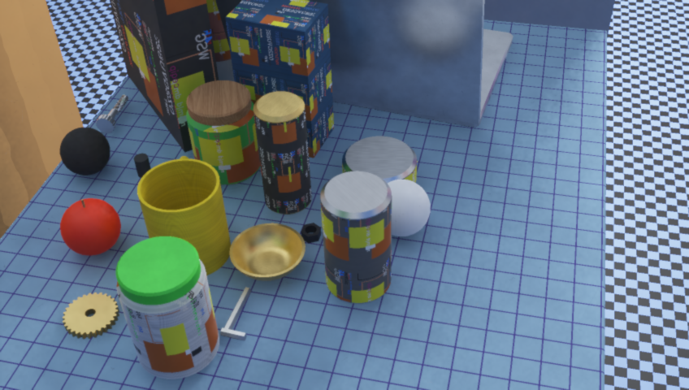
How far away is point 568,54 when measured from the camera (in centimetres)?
114.5

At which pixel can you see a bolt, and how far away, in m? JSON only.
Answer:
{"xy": [109, 120], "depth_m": 1.028}

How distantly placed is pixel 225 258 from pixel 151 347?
6.41 inches

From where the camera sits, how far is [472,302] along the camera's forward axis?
0.81 metres

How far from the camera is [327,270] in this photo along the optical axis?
31.90 inches

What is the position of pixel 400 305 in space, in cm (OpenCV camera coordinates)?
(5.5, 10.9, 81.4)

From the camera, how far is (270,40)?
0.90 m

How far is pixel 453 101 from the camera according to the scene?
100.0cm

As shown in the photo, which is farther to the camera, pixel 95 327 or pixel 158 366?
pixel 95 327

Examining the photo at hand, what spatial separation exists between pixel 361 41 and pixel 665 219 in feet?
4.17

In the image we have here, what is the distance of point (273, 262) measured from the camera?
33.80 inches

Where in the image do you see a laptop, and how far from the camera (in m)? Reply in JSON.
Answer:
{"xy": [412, 56], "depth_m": 0.961}

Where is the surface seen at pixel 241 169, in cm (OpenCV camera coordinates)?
(-11.7, -2.9, 94.4)

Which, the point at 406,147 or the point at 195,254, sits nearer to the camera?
the point at 195,254

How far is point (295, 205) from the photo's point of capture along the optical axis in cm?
90.7

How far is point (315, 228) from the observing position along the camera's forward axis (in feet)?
2.92

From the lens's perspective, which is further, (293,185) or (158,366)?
(293,185)

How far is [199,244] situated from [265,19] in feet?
0.85

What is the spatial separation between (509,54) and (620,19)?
1.71 meters
